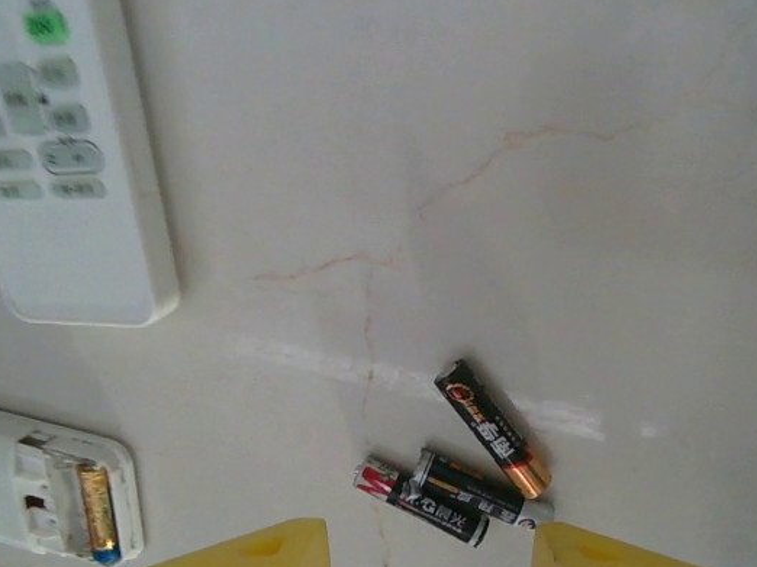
If a printer prints this photo starting from its top edge, which of the orange-gold battery near [93, 479] or the white remote near [57, 161] gets printed first?
A. the orange-gold battery
B. the white remote
B
Of the two upright gridlines in a rule-of-thirds overlay, which one, right or left, is more distant from the orange-gold battery near [93, 479]?
A. left
B. right
B
In a pixel editor, which arrow, left or right, would you hold to drag a marker placed on the dark battery near [460, 386] over to the orange-gold battery near [93, 479]?
A. left
B. right
A
Starting at the white remote near [57, 161] in the picture, which direction, right or left, leads horizontally to the dark battery near [460, 386]?
A. left
B. right
B
Suppose a fan blew on the white remote near [57, 161] from the side that faces away from the centre of the picture. Which way would it get pushed, left or right?
A. left
B. right
B
If the screen darkens row by row starting at the top, which of the orange-gold battery near [93, 479] or the dark battery near [460, 386] goes dark first?
A. the orange-gold battery
B. the dark battery
B
